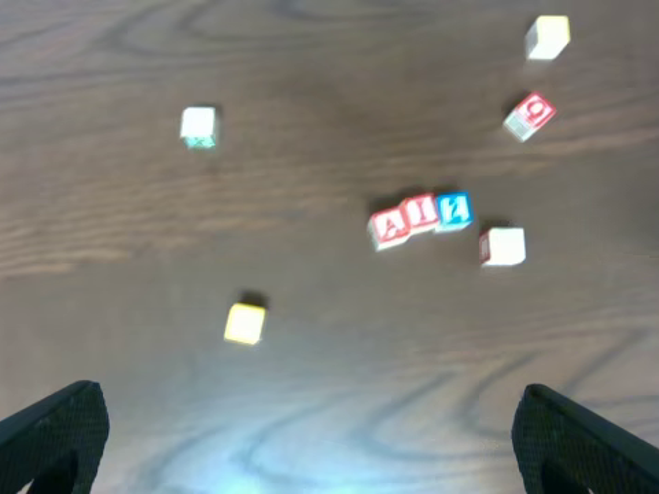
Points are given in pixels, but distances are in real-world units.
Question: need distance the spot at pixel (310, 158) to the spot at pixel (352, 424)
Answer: About 0.27 metres

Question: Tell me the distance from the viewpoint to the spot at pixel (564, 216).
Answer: About 0.46 metres

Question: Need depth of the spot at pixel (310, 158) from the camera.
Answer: About 0.47 metres

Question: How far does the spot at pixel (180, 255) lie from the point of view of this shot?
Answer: About 0.45 metres

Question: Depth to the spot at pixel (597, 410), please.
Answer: About 0.43 metres

